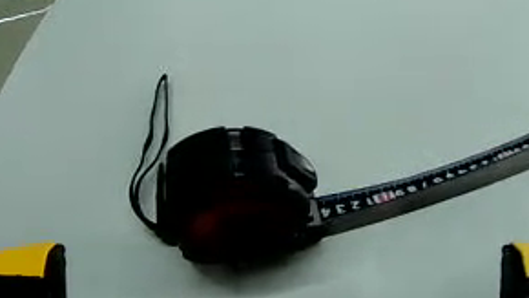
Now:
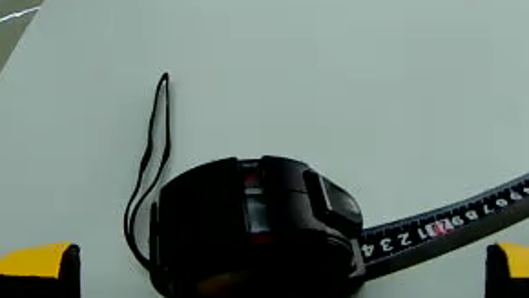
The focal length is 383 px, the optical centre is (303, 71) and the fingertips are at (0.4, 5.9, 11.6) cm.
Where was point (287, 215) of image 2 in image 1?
[260, 166]
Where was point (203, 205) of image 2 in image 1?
[200, 161]
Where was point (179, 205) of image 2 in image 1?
[181, 163]
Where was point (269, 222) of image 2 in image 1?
[245, 170]
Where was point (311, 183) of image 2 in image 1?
[277, 147]
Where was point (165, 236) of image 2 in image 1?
[172, 182]
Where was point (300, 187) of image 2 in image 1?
[269, 148]
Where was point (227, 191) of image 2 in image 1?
[217, 149]
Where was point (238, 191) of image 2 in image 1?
[225, 148]
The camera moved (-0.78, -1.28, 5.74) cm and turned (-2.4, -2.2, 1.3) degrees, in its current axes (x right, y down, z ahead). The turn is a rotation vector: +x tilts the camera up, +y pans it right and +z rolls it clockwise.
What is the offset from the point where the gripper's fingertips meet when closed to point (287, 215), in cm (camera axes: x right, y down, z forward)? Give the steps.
In image 1: (260, 166)
Lens distortion: too large to triangulate
Depth ≈ 13.1 cm
Right of the camera ≈ -0.6 cm
Down from the camera ≈ 5.2 cm
Offset = (right, down, depth) - fingertips = (-0.6, 5.2, 13.1) - (0.4, 5.9, 11.6) = (-1.0, -0.7, 1.5) cm
Would the fingertips close on that exact spot? no
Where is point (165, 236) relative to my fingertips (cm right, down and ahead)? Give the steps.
In image 1: (172, 182)
Lens distortion: too large to triangulate
Depth ≈ 13.5 cm
Right of the camera ≈ -5.5 cm
Down from the camera ≈ 6.5 cm
Offset = (right, down, depth) - fingertips = (-5.5, 6.5, 13.5) - (0.4, 5.9, 11.6) = (-5.9, 0.6, 1.9) cm
Would the fingertips close on that exact spot? no
